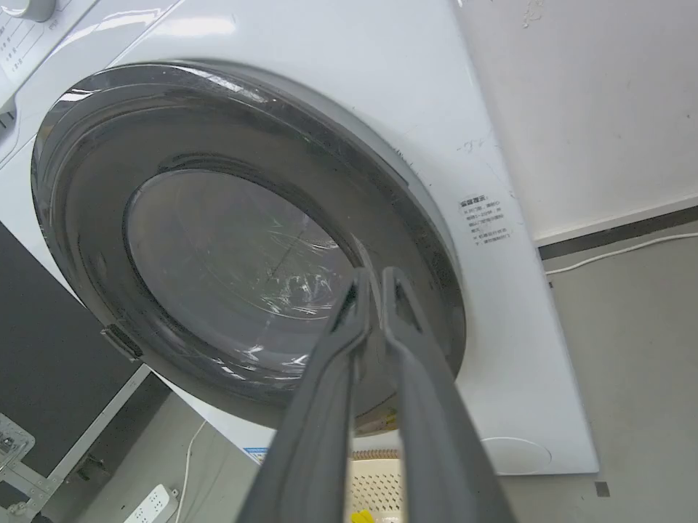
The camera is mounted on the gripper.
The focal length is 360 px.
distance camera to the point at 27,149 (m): 0.390
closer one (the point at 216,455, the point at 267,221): point at 267,221
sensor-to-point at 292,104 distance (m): 0.241
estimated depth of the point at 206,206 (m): 0.406
